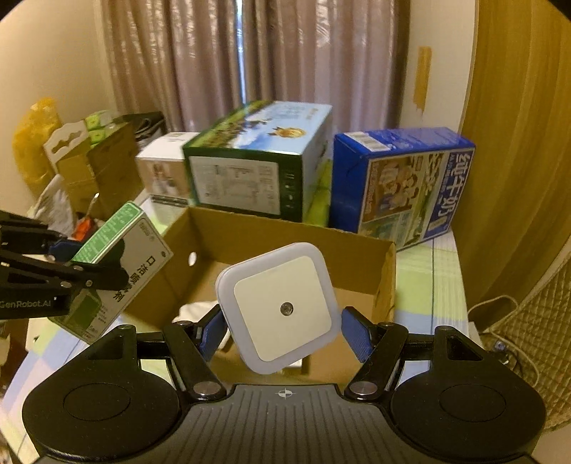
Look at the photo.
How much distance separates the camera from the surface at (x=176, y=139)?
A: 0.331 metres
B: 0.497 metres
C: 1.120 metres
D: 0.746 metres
B
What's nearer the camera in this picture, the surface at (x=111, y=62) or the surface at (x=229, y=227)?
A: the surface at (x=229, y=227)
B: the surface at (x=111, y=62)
A
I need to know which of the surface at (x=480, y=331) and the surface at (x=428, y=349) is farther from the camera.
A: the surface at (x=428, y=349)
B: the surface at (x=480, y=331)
B
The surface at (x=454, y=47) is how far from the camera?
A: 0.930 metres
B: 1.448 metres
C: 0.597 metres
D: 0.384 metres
D
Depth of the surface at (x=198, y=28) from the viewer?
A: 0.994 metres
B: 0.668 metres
A
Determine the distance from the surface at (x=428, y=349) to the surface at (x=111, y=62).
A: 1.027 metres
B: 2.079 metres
B
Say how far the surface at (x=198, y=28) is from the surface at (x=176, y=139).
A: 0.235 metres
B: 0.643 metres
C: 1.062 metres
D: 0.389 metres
C
